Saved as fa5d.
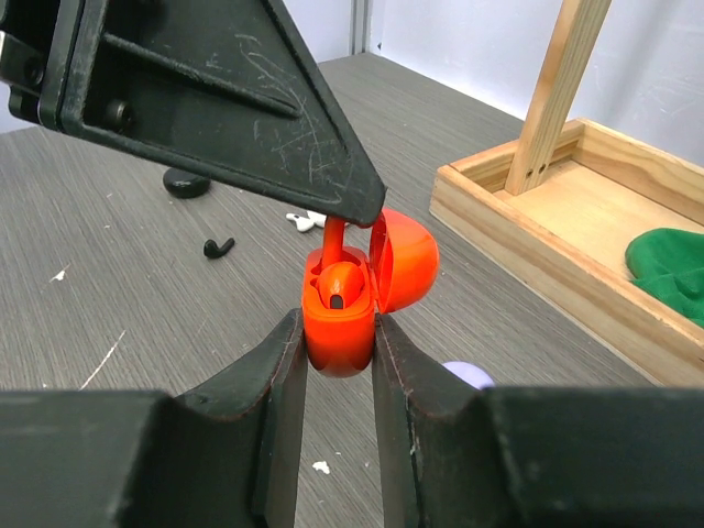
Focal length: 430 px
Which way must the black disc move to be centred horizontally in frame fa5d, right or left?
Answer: Right.
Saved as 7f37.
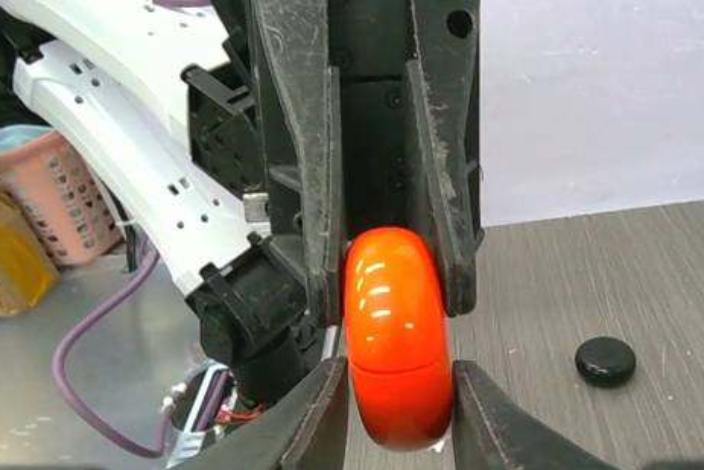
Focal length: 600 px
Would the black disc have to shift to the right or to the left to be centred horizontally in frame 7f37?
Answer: Left.
